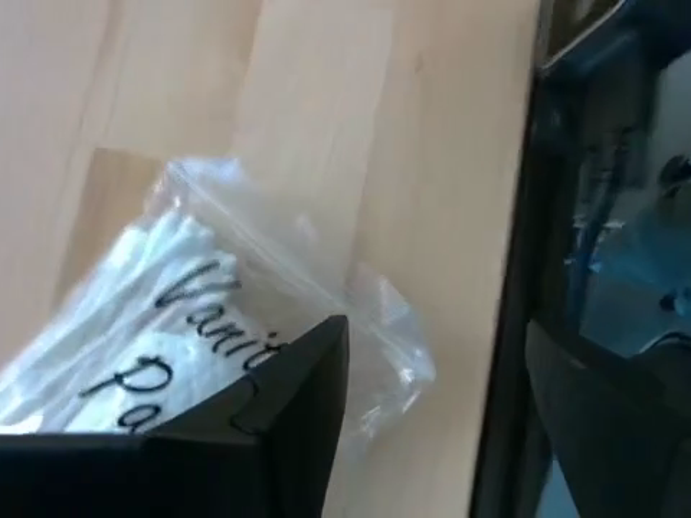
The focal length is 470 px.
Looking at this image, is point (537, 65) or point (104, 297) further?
point (537, 65)

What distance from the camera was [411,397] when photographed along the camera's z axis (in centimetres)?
14.8

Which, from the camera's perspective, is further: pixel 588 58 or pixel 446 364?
pixel 446 364

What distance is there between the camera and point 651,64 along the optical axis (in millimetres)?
116

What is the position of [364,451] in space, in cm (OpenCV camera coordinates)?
(0.6, 6.1, 14.6)

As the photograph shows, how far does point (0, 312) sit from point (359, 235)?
106 millimetres

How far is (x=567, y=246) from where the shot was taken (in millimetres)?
156

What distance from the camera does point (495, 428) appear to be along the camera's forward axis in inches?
5.87

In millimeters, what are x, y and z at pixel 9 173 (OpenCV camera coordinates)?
(-98, -25, 148)

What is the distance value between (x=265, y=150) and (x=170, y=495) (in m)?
0.13

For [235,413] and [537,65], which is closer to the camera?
[235,413]

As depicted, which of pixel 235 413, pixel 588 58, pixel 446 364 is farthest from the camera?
pixel 446 364

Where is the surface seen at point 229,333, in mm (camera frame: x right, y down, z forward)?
(-30, 20, 127)

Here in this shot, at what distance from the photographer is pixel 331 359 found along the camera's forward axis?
3.44 inches

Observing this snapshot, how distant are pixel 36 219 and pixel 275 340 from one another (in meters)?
0.08

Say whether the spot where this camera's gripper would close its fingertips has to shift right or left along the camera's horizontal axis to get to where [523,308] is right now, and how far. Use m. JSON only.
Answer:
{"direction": "right", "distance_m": 0.039}

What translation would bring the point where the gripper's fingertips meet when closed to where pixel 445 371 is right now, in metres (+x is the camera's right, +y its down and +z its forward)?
(0.011, 0.017, 0.042)

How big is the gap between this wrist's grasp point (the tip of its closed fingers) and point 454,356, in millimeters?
46

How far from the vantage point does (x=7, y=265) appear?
0.14m

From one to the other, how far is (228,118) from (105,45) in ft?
0.14

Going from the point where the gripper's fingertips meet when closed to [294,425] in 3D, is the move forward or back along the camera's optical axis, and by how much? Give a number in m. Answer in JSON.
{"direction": "back", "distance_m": 0.039}

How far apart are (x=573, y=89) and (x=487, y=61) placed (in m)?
0.03

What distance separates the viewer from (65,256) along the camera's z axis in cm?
14.6

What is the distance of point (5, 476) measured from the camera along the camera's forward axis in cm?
3.7

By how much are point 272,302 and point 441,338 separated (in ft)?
0.18

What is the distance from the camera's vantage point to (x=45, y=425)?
12.0 centimetres

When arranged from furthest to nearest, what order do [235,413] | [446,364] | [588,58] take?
[446,364]
[588,58]
[235,413]
